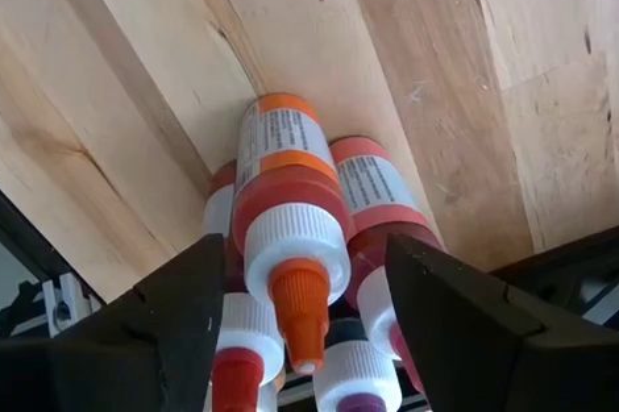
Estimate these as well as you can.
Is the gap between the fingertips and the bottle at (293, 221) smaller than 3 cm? yes
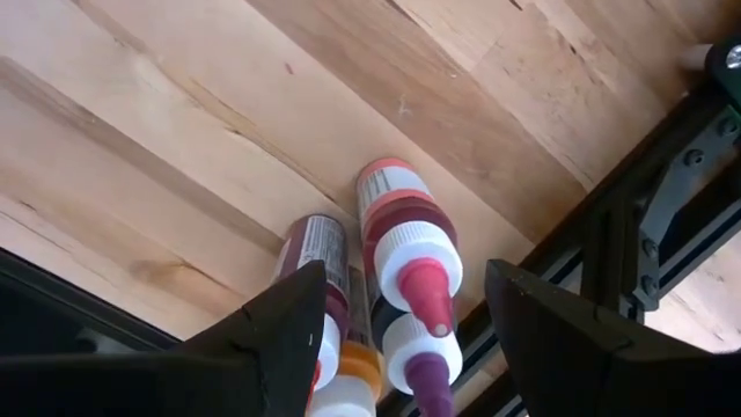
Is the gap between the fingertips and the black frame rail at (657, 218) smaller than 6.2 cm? no
